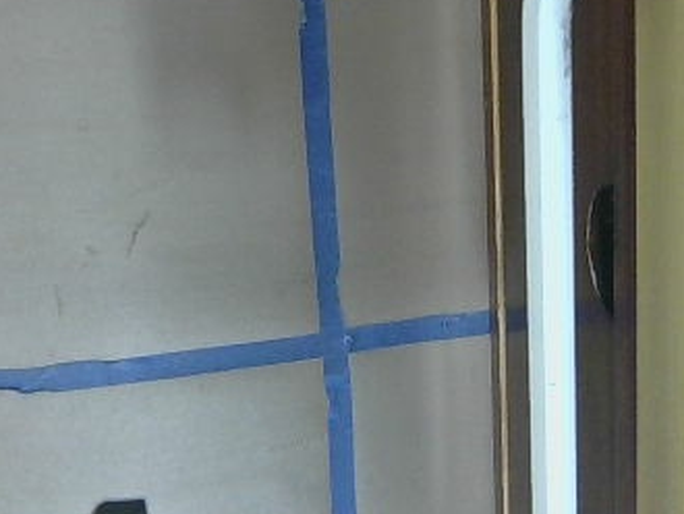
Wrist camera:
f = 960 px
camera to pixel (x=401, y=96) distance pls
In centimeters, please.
Around 35.8 cm.
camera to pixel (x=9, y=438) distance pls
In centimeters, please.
Around 36.8 cm.
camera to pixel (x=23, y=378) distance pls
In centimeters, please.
Around 36.3 cm.
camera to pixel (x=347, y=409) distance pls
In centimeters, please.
Around 38.6 cm.
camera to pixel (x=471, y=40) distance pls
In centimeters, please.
Around 35.7 cm.
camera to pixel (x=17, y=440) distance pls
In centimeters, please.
Around 36.9 cm.
